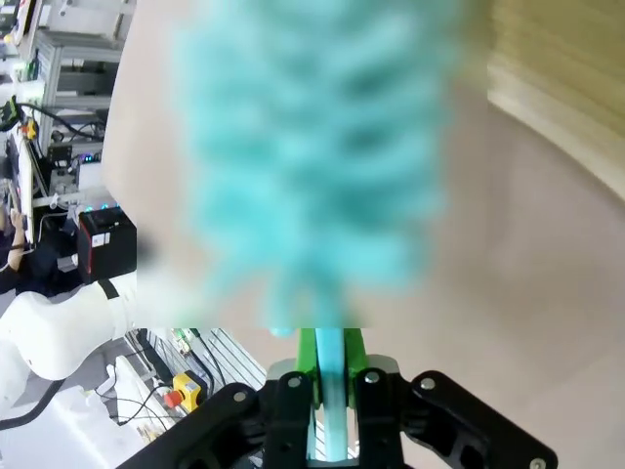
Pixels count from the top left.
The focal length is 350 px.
The photo places pixel <508, 140> at a depth of 0.227 metres.
The estimated distance from pixel <508, 140> to pixel <181, 171> is 0.400 metres.
The depth at pixel <466, 211> is 0.258 metres.
Looking through the camera, pixel <256, 384> is about 0.671 metres away.
The distance separating pixel <577, 343> and pixel <466, 211> is roughly 0.146 metres.
A string stretched from pixel <108, 214> to pixel <256, 384> would measure 1.746 metres.
The camera sees pixel <25, 244> at a depth of 1.625 metres.
The distance from the camera to pixel <181, 171> is 0.455 metres.
